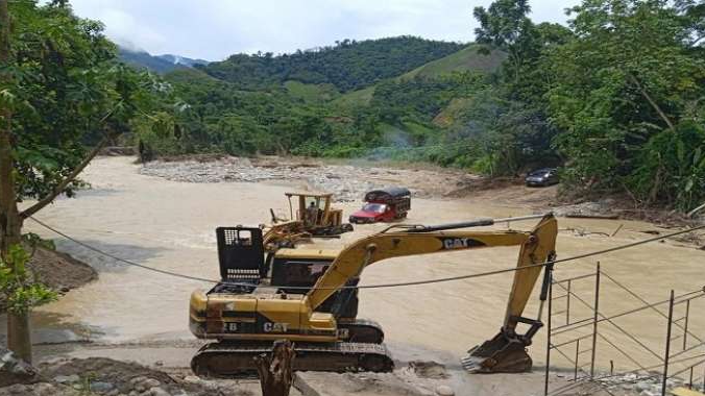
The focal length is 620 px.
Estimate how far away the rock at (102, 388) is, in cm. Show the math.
Opposite edges: (90, 386), (115, 389)
Physical size ≈ 29.1 cm
Size in pixels = √((115 − 90)² + (389 − 386)²) = 25 px
Distance = focal length × physical size / size in pixels = 620 × 29.1 / 25 = 721.7 cm
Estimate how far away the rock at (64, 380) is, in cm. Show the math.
Opposite edges: (53, 380), (79, 379)
Physical size ≈ 31.8 cm
Size in pixels = √((79 − 53)² + (380 − 379)²) = 26 px
Distance = focal length × physical size / size in pixels = 620 × 31.8 / 26 = 758.3 cm
